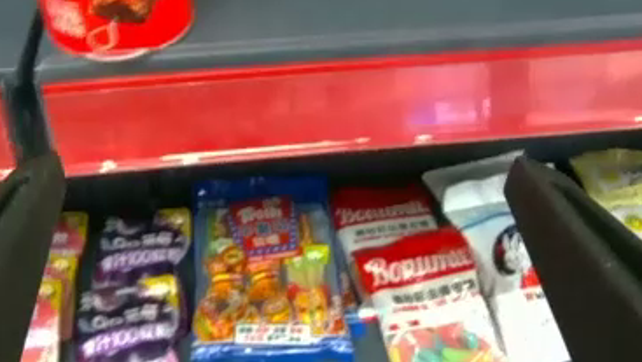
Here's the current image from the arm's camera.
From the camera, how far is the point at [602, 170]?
77.6 centimetres
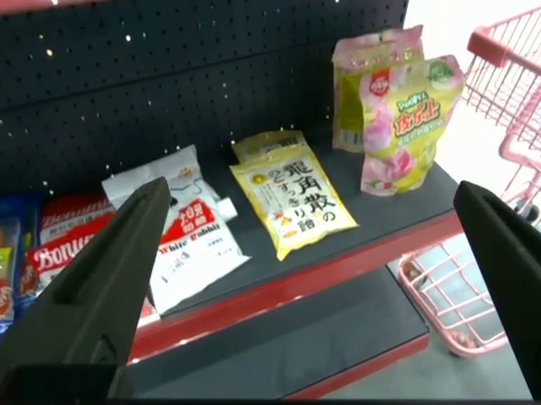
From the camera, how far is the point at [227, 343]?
83.3 centimetres
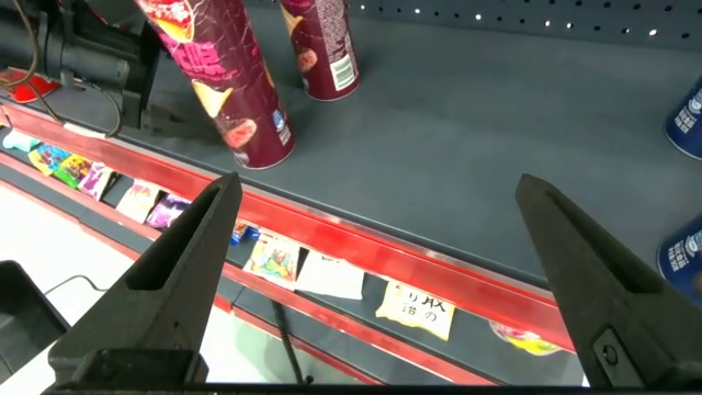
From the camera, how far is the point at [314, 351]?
103.9 centimetres
